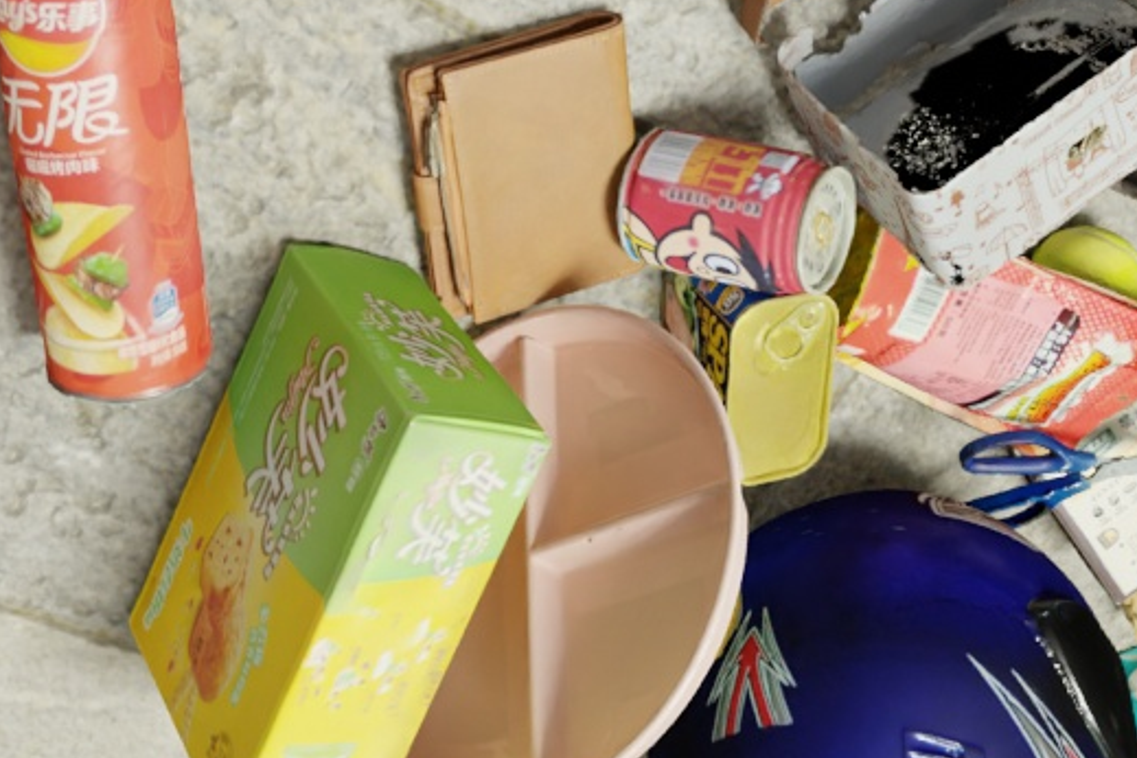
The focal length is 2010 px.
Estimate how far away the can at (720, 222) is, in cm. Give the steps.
Endpoints: (618, 189), (854, 238)
True size: about 11.1 cm
Size in pixels = sqrt((854 - 618)^2 + (238 - 189)^2) = 241 px
Distance from the camera = focal length * true size / size in pixels = 2010 * 11.1 / 241 = 92.6 cm
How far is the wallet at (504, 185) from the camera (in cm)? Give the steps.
Endpoints: (508, 31), (540, 304)
True size: about 12.5 cm
Size in pixels = sqrt((540 - 508)^2 + (304 - 31)^2) = 275 px
Distance from the camera = focal length * true size / size in pixels = 2010 * 12.5 / 275 = 91.4 cm
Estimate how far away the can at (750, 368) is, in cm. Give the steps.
Endpoints: (747, 291), (747, 486)
True size: about 9.5 cm
Size in pixels = 486 - 291 = 195 px
Distance from the camera = focal length * true size / size in pixels = 2010 * 9.5 / 195 = 97.9 cm
